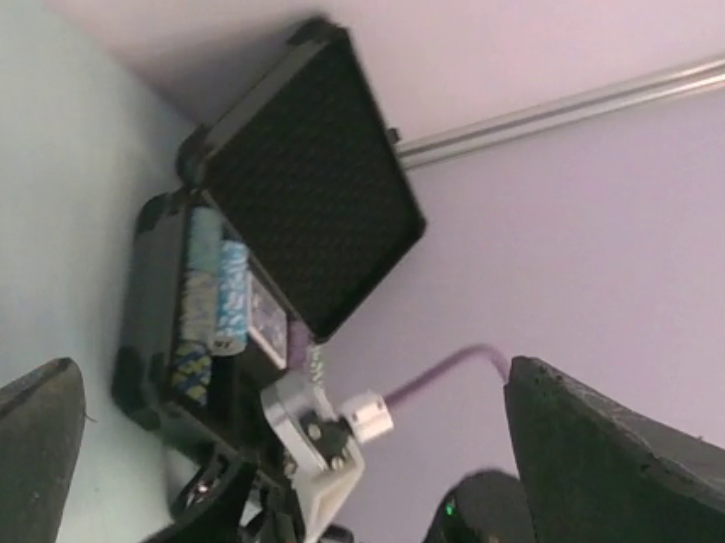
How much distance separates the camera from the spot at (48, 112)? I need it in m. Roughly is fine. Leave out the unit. 0.54
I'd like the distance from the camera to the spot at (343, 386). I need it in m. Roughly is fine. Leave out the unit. 0.96
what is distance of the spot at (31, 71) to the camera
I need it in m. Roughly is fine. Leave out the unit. 0.53
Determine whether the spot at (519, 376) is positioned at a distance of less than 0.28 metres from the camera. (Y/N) Y.
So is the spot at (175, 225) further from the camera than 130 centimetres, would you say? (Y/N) N.
